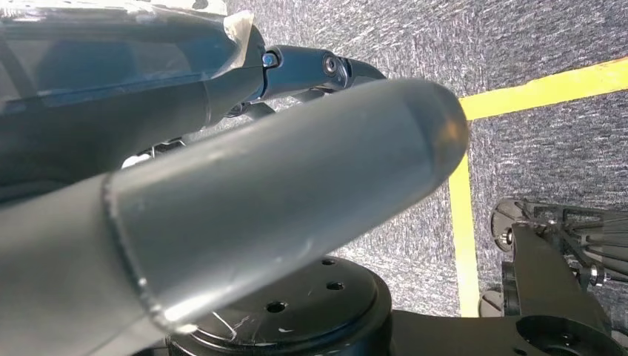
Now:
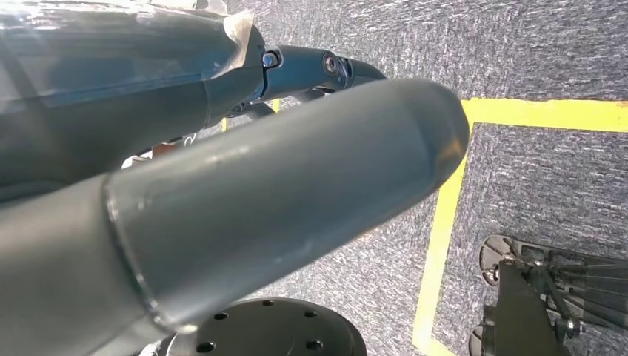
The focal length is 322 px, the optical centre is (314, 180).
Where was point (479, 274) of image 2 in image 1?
[492, 241]
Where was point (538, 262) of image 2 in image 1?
[551, 221]
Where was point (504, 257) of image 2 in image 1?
[517, 221]
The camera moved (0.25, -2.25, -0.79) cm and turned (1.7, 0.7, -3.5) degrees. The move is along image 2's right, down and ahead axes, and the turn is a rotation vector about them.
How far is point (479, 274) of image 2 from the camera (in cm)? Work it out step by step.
Same point in image 1: (492, 241)
Lens distortion: small
With the camera's turn undone = (492, 241) rotated by (-1.7, -0.7, 3.5) degrees = (484, 261)
Disparity in y = 261 - 274 = -13 px
Pixels from centre = 261 - 180 = 81 px
Depth = (focal length × move down - pixels from centre × move ahead) / disparity = (322 × (-2.25) - 81 × (-0.79)) / (-13) = (-724.5 - (-63.99)) / (-13) = -660.51 / (-13) = 50.8 cm
